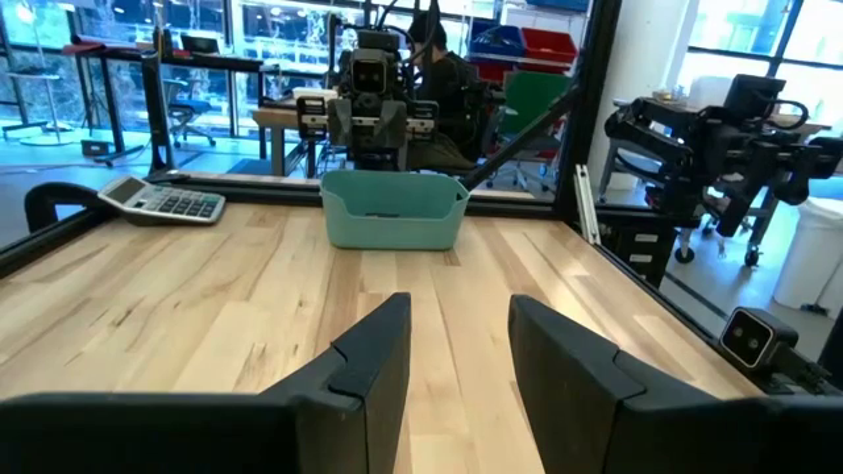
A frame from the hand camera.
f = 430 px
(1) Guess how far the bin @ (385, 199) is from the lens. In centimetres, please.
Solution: 69.7 centimetres
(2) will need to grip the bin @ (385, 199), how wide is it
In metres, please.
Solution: 0.188 metres
